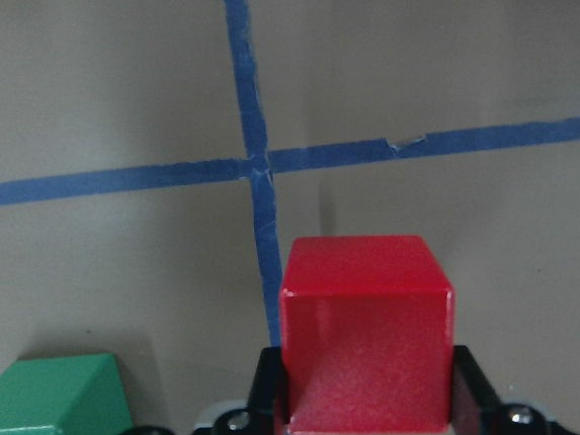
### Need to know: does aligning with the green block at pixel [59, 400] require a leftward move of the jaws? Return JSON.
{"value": true}

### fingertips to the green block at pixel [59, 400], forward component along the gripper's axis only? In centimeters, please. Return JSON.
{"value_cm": 2.8}

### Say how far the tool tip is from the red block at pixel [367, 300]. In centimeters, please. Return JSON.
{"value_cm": 3.7}

